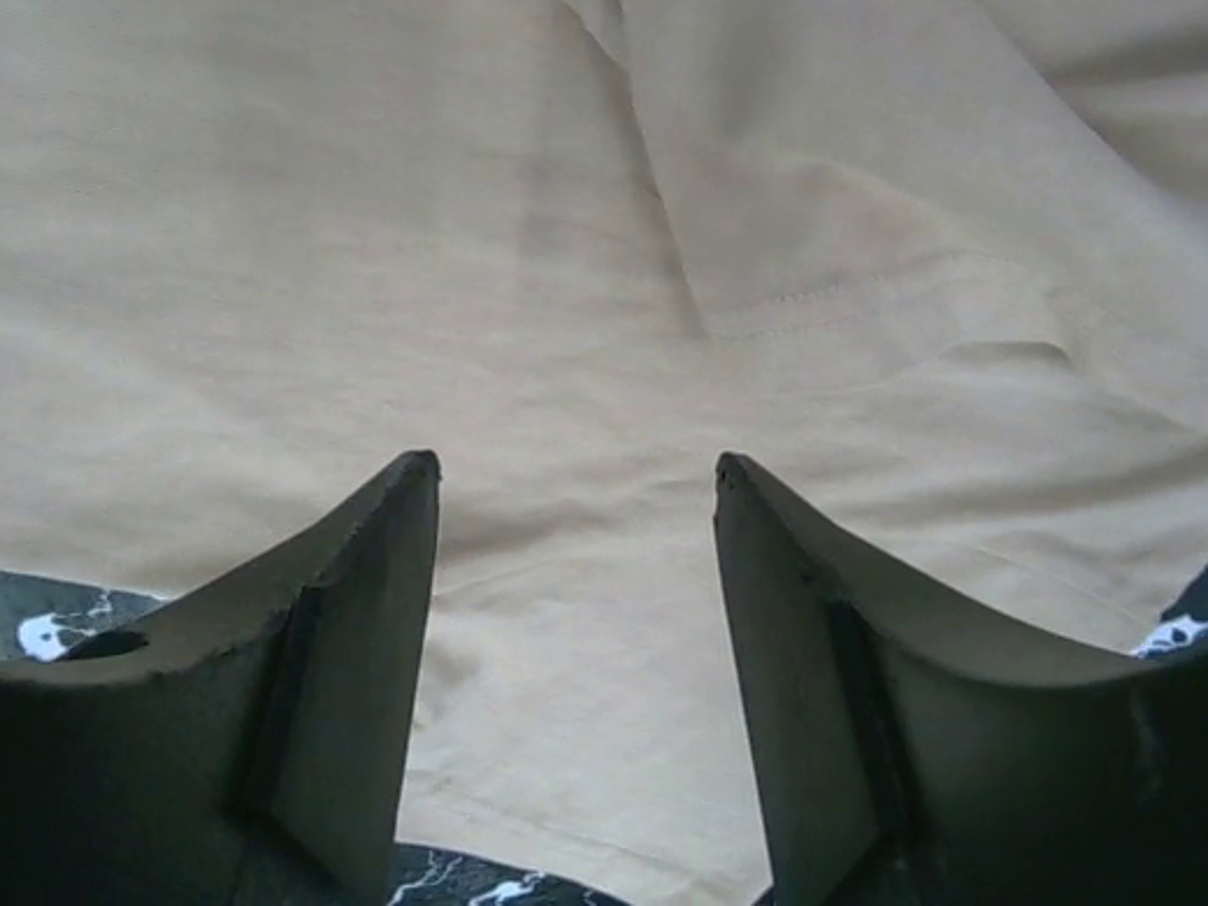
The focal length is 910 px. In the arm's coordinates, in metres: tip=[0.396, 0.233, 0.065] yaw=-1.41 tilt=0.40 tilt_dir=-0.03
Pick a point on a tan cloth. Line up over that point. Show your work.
Tan cloth: pixel (579, 140)
Spot straight below the gripper: (553, 333)
Offset right in the image ≈ 0.007 m
Offset up in the image ≈ 0.041 m
Image right, in the arm's axes = (cos(yaw), sin(yaw)) = (cos(-1.41), sin(-1.41)) = (0.160, -0.987)
Image up, in the arm's axes = (-sin(yaw), cos(yaw)) = (0.987, 0.160)
Move = offset right * image right + offset up * image up = 0.007 * (0.160, -0.987) + 0.041 * (0.987, 0.160) = (0.042, 0.000) m
Target = tip + move = (0.396, 0.233) + (0.042, 0.000) = (0.438, 0.233) m
Length of the move = sqrt(0.042^2 + 0.000^2) = 0.042 m
Lined up before moving (within 0.02 m)? 0.042 >= 0.02, so no
